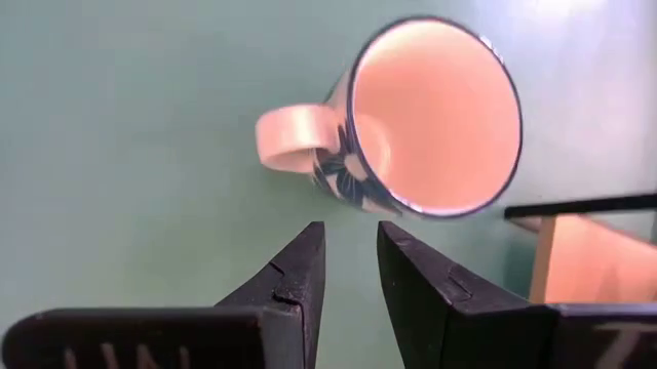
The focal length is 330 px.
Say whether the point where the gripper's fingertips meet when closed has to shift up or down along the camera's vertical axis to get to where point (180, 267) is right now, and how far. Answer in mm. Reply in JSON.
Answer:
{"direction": "down", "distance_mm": 31}

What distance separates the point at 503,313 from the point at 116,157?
21.5 cm

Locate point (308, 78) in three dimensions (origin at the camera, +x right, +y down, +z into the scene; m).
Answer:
(-0.015, -0.078, 0.240)

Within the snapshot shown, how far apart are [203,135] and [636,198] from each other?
0.850 feet

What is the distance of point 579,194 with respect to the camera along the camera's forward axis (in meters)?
0.32

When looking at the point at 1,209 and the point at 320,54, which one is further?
the point at 320,54

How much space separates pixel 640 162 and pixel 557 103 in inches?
4.96

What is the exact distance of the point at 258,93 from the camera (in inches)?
8.96

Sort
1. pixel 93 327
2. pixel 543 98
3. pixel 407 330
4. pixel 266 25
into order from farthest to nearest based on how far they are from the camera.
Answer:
pixel 543 98 > pixel 266 25 > pixel 407 330 > pixel 93 327

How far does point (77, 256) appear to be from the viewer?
7.27 inches

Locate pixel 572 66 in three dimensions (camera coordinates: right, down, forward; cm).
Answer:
(24.6, -12.1, 33.1)

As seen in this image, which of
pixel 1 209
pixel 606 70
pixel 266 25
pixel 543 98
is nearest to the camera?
pixel 1 209

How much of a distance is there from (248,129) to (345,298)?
0.441 ft

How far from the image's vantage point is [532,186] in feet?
0.98

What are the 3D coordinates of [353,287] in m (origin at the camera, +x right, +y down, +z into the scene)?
(0.018, 0.072, 0.235)

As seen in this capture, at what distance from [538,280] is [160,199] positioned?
0.845 feet

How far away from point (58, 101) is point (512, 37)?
36.3cm

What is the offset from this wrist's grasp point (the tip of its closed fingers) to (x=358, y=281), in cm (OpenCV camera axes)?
(1.1, 5.0, 12.7)

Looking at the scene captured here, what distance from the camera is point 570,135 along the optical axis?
320 millimetres

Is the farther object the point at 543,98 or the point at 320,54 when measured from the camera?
the point at 543,98

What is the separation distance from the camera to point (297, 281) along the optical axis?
6.6 centimetres

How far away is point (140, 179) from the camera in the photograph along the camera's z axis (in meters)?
0.20

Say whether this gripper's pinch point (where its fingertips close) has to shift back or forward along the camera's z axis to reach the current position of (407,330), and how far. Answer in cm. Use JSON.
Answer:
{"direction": "back", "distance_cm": 2.8}

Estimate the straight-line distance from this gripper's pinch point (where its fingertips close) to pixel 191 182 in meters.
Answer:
0.14

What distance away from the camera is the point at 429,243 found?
25.8 cm

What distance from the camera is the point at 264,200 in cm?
22.1

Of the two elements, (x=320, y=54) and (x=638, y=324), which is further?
(x=320, y=54)
